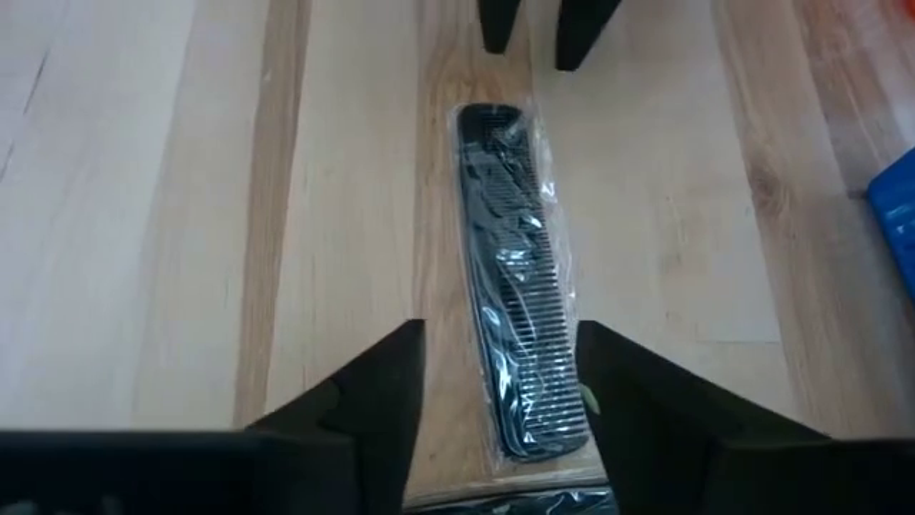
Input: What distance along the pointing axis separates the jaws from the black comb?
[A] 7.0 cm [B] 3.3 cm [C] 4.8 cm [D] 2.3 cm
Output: C
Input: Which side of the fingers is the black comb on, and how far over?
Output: right by 0.9 cm
